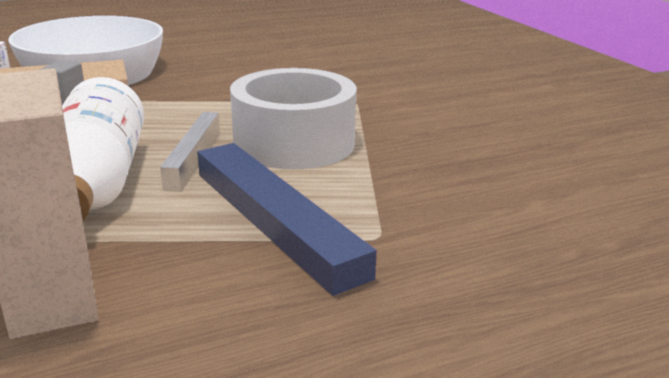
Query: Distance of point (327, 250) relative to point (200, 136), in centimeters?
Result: approximately 18.8 cm
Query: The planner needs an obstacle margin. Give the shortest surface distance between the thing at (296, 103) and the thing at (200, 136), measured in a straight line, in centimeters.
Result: approximately 1.6 cm
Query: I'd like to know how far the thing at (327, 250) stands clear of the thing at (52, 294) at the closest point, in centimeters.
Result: approximately 9.9 cm
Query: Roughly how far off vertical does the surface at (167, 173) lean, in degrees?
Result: approximately 0°
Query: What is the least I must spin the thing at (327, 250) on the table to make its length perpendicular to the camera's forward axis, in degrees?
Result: approximately 56°
